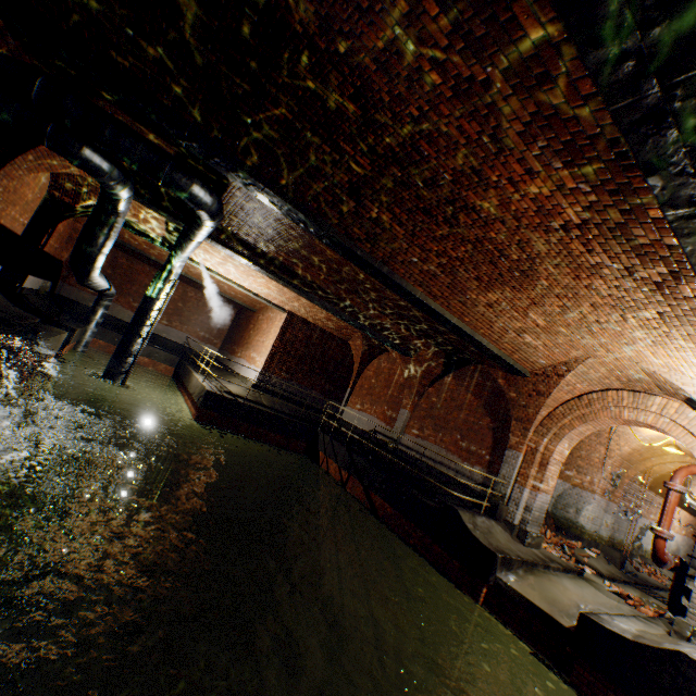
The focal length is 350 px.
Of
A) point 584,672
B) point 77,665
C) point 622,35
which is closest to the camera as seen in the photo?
point 622,35

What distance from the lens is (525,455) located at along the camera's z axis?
10.1 meters

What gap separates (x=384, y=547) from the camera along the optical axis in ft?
32.8

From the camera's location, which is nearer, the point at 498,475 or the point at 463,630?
the point at 463,630

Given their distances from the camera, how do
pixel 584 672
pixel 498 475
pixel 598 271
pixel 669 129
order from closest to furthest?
pixel 669 129
pixel 598 271
pixel 584 672
pixel 498 475

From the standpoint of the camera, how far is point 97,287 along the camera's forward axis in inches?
442

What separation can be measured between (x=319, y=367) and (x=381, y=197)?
12.8 m

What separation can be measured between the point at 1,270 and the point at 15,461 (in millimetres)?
6329

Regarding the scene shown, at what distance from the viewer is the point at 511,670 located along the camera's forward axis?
673 cm

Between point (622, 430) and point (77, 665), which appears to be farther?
point (622, 430)

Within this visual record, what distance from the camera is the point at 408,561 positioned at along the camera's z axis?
9.20m

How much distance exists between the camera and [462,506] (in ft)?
33.4

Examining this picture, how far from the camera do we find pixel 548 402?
32.3ft

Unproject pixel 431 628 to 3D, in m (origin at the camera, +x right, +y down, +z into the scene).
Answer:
(1.92, 6.47, 8.04)

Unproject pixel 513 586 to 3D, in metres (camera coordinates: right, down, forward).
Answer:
(3.45, 4.97, 7.24)

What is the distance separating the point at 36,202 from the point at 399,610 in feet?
52.5

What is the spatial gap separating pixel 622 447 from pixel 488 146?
1307 cm

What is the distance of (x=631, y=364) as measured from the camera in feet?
24.6

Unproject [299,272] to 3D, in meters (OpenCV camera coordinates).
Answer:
(-1.47, -2.29, 10.55)

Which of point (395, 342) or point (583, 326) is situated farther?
point (395, 342)

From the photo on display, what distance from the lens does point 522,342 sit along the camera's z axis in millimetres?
8383

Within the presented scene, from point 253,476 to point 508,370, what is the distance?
10358 millimetres

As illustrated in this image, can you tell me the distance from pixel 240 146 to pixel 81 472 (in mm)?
14721
